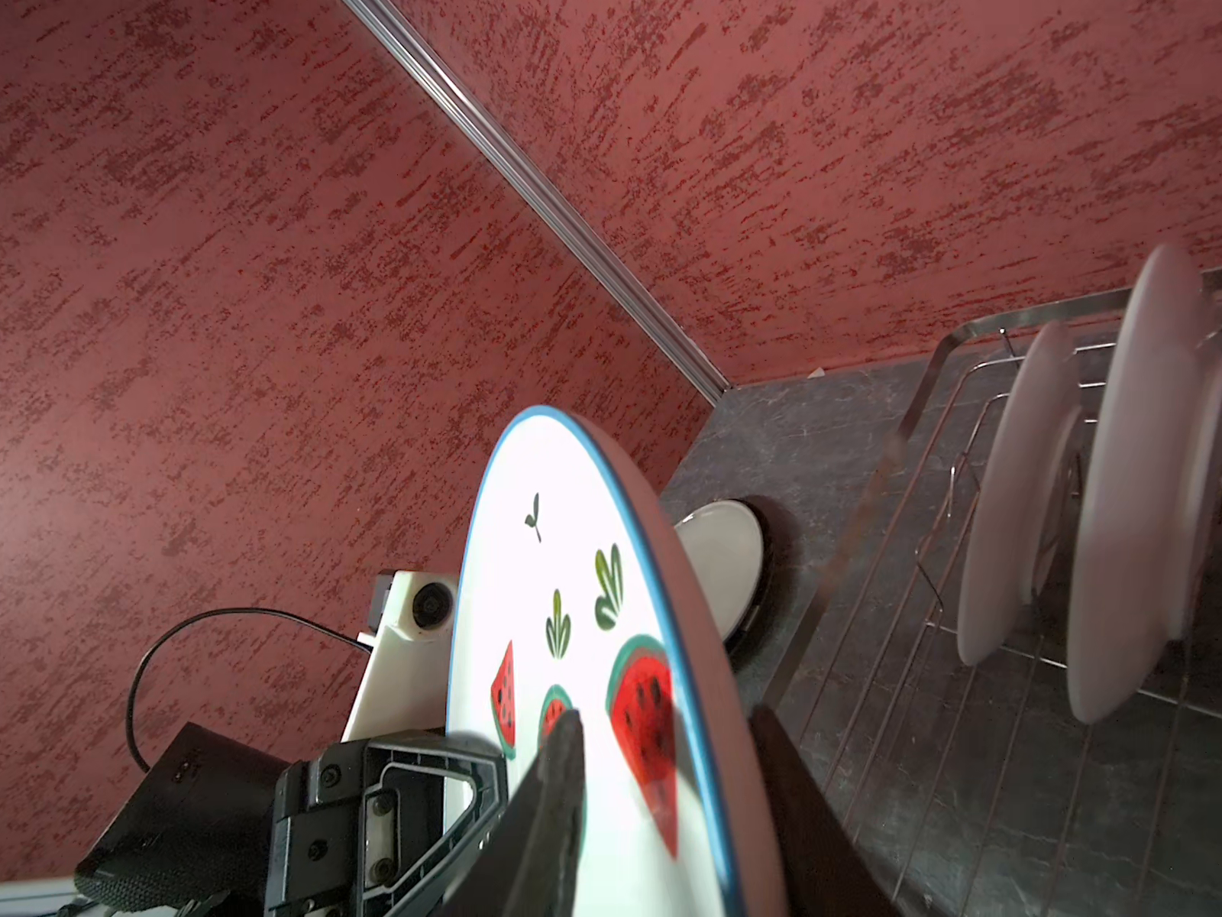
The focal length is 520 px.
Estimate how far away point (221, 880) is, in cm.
23.4
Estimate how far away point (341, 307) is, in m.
0.66
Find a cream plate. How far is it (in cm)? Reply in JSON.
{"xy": [1156, 466], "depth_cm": 17.6}
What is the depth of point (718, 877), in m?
0.06
